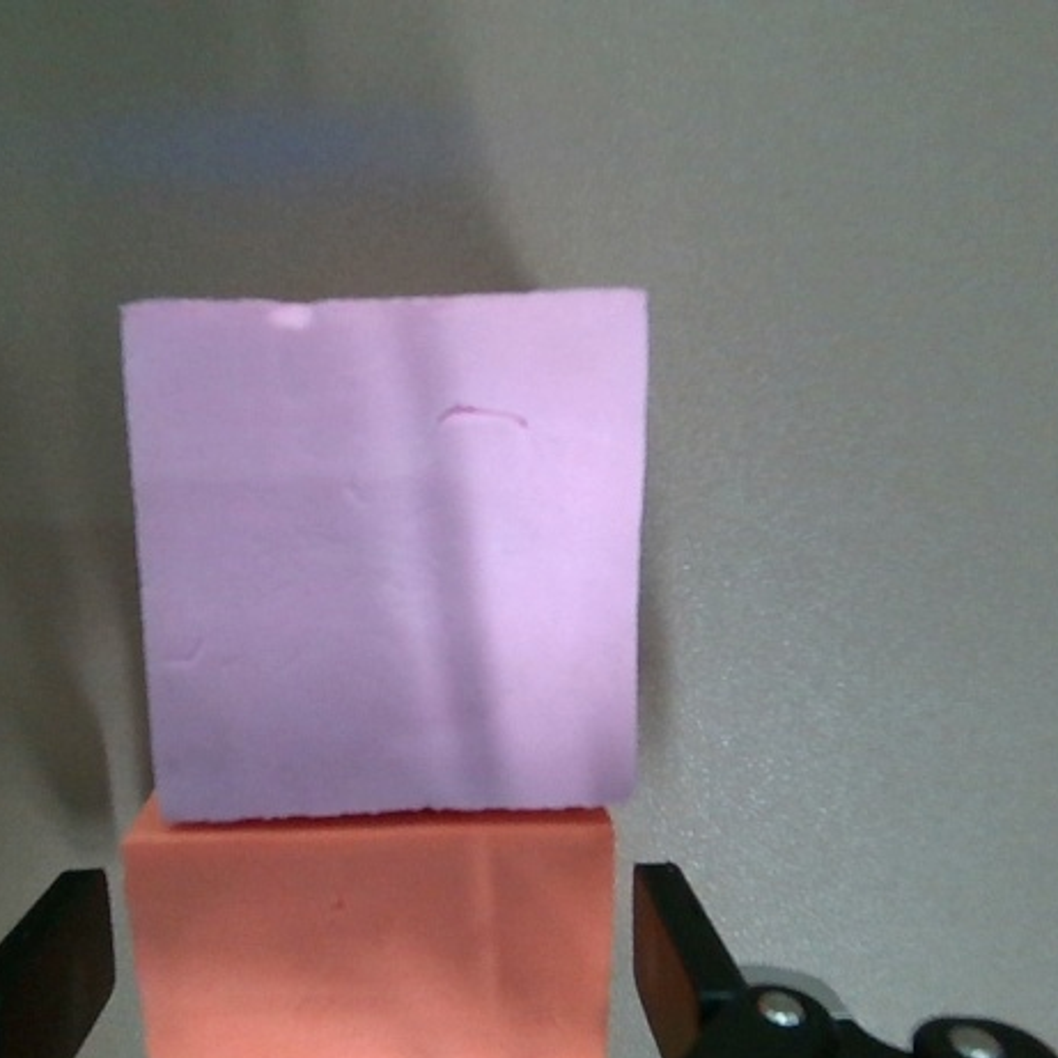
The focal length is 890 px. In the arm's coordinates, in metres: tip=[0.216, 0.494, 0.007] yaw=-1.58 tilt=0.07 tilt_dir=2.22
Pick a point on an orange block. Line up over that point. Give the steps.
Orange block: pixel (372, 958)
Going straight down, the gripper lands at: (373, 877)
Gap right in the picture ≈ 0.006 m
Gap up in the picture ≈ 0.016 m, ignoring height (the point only appears below the landing spot because of the viewpoint)
Picture right, in the arm's axes = (cos(yaw), sin(yaw)) = (cos(-1.58), sin(-1.58)) = (-0.009, -1.000)
Picture up, in the arm's axes = (-sin(yaw), cos(yaw)) = (1.000, -0.009)
Move = gap right × picture right + gap up × picture up = 0.006 × (-0.009, -1.000) + 0.016 × (1.000, -0.009) = (0.016, -0.006) m
Goal = tip + move = (0.216, 0.494) + (0.016, -0.006) = (0.232, 0.488) m
Distance to move = √(0.016² + (-0.006)²) = 0.017 m
Lined up before the move (within 0.02 m)? 0.017 < 0.02, so yes
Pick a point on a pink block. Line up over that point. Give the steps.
Pink block: pixel (389, 492)
Going straight down, the gripper lands at: (373, 877)
Gap right in the picture ≈ 0.009 m
Gap up in the picture ≈ 0.075 m
Picture right, in the arm's axes = (cos(yaw), sin(yaw)) = (cos(-1.58), sin(-1.58)) = (-0.009, -1.000)
Picture up, in the arm's axes = (-sin(yaw), cos(yaw)) = (1.000, -0.009)
Move = gap right × picture right + gap up × picture up = 0.009 × (-0.009, -1.000) + 0.075 × (1.000, -0.009) = (0.075, -0.010) m
Goal = tip + move = (0.216, 0.494) + (0.075, -0.010) = (0.291, 0.484) m
Distance to move = √(0.075² + (-0.010)²) = 0.076 m
Lined up before the move (within 0.02 m)? 0.076 ≥ 0.02, so no
